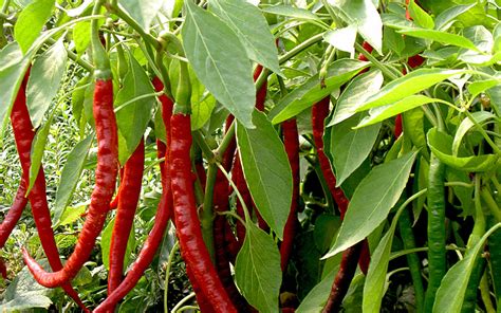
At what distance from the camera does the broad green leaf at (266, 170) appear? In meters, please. The depth is 0.905 m.
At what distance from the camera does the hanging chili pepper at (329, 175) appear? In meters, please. The depth is 0.989 m.
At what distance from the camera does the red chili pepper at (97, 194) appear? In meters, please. The depth is 0.875 m.
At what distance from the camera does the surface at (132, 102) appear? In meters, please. The depth is 0.923 m.
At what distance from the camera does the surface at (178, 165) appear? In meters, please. The depth is 0.903 m.
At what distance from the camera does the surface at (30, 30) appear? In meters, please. The depth is 0.813 m.
